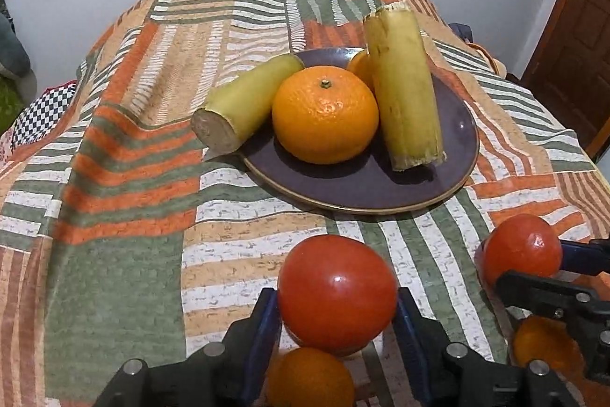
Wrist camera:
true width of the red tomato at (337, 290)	4.6 cm.
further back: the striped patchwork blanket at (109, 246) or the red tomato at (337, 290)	The striped patchwork blanket.
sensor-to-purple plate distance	17.7 cm.
